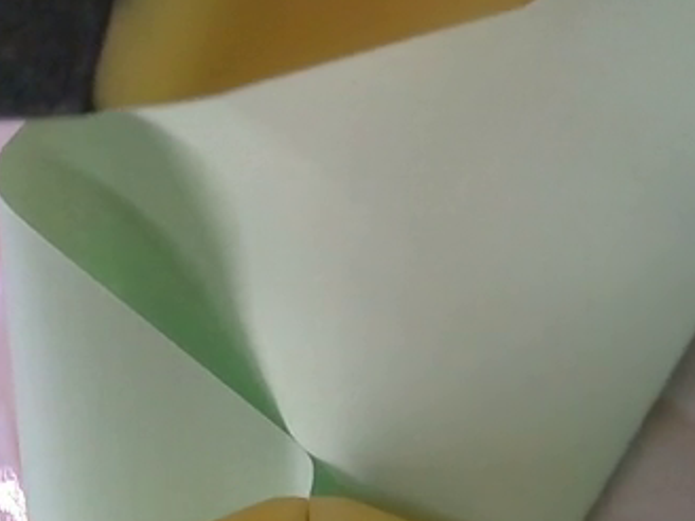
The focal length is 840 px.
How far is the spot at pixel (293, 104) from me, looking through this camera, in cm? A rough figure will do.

10 cm

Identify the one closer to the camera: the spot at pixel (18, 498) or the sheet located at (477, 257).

The sheet located at (477, 257)

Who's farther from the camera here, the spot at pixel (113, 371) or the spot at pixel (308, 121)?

The spot at pixel (113, 371)

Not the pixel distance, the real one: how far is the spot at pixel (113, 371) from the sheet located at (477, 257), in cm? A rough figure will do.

7 cm

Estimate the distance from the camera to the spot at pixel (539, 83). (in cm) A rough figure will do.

8 cm

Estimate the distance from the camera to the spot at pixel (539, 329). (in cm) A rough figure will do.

8 cm

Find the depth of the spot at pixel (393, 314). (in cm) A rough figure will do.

9 cm

